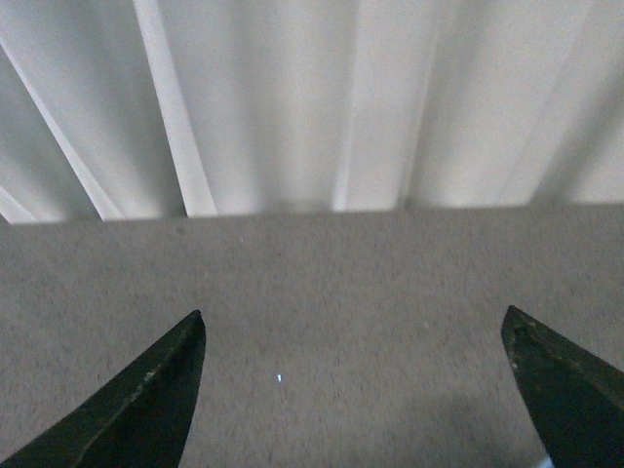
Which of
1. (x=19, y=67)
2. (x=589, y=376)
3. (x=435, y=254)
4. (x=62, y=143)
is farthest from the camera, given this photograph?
(x=435, y=254)

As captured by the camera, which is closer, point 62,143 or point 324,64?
point 324,64

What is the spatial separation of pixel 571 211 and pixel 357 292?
35.3 centimetres

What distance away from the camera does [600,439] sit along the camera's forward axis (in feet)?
0.225

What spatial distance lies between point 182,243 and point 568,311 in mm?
481

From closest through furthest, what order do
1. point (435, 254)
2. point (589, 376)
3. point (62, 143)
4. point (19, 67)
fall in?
1. point (589, 376)
2. point (19, 67)
3. point (62, 143)
4. point (435, 254)

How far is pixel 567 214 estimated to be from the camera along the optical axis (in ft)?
1.817

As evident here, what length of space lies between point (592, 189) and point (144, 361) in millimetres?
654

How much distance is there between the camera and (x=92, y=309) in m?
0.449

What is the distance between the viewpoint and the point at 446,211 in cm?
55.9

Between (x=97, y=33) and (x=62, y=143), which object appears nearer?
(x=97, y=33)

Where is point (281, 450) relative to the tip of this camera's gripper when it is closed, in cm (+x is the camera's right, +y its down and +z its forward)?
(-3.6, 16.7, 24.3)

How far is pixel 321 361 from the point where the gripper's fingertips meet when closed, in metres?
0.319

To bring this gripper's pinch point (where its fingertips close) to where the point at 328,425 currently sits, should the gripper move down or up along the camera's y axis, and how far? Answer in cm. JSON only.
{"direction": "down", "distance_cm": 15.1}

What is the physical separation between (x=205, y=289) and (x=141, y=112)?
218 mm

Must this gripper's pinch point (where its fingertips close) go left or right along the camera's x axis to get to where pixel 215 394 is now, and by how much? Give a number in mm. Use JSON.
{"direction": "left", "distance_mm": 103}

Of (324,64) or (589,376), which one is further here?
(324,64)

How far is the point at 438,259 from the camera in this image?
0.497 meters

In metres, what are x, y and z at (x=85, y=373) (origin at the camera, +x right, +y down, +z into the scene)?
(-0.231, 0.137, 0.394)

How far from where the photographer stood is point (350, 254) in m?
0.503

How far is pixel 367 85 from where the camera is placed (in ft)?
1.300

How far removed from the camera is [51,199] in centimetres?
52.4

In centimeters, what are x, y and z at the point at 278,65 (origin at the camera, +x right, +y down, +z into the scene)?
(-3.4, -17.8, 39.7)

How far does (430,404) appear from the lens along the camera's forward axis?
372 mm

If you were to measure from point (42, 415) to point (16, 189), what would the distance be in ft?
0.943

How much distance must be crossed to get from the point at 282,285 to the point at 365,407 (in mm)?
169

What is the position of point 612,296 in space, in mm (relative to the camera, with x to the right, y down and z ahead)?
(358, 68, 458)
